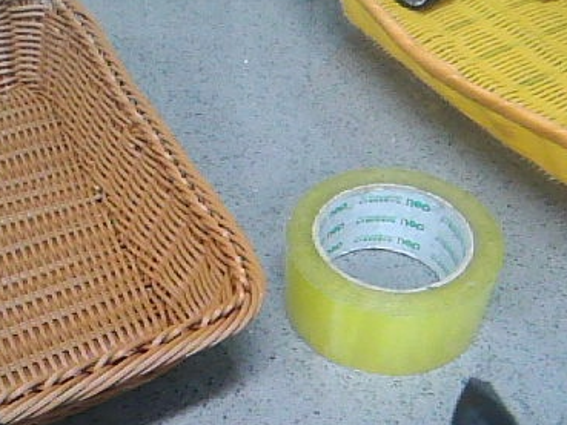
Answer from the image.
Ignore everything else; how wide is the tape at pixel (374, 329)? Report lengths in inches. ~4.1 inches
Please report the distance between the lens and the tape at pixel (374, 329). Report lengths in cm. ~36.1 centimeters
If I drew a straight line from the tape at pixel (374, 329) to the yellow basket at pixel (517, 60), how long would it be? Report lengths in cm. ~31.3 centimeters
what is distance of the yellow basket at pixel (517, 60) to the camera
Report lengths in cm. ~56.6 centimeters
